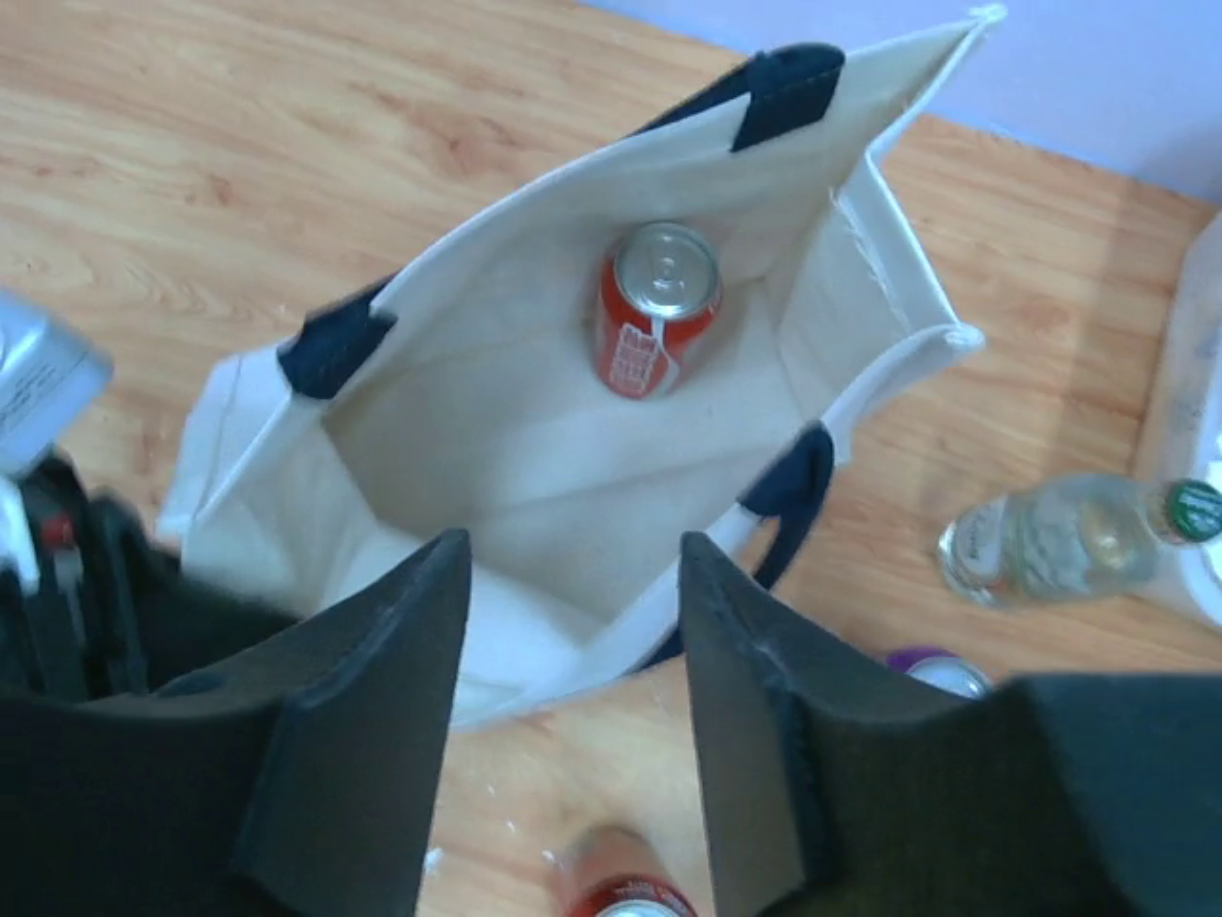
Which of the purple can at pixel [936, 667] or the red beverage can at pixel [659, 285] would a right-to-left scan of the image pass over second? the red beverage can
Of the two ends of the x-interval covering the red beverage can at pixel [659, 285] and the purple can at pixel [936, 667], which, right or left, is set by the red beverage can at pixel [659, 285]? left
